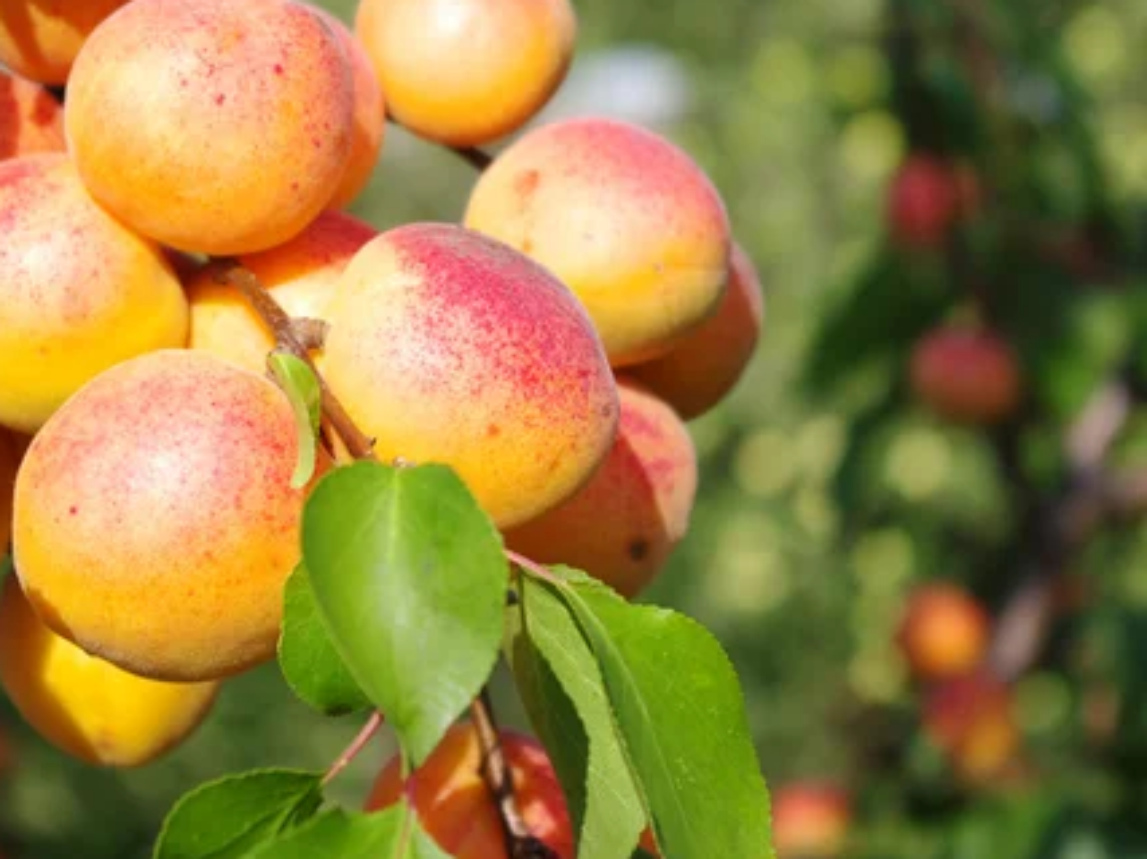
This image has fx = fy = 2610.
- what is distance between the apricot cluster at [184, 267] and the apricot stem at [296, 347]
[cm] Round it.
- 5 centimeters
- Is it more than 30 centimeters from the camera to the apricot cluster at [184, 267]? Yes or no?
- Yes
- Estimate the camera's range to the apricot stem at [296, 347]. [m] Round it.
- 0.40 meters
